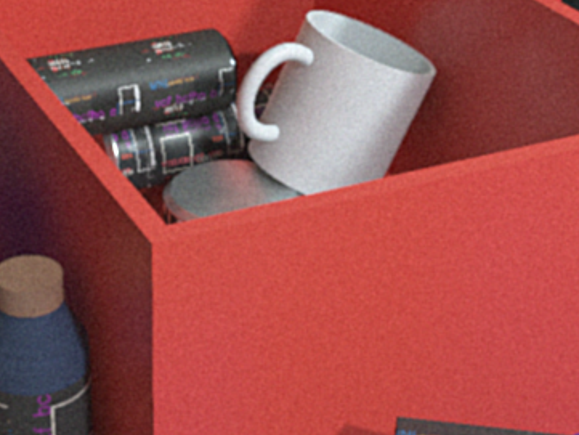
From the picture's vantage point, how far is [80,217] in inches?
23.00

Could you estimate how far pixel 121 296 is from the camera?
0.556m

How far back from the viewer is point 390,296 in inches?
22.89

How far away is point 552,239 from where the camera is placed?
61.3cm

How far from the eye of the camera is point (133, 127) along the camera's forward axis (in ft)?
2.756

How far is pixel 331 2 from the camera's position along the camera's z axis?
94.6 cm

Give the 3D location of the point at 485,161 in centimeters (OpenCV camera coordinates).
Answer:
(8.3, -2.4, 57.9)

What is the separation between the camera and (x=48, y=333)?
22.84 inches

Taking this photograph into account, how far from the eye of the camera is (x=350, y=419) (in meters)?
0.607

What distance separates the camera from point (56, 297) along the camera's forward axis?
1.903ft

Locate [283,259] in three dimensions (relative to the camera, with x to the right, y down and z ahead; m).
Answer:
(-0.003, 0.017, 0.542)

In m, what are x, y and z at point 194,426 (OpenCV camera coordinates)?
(-0.040, 0.088, 0.563)
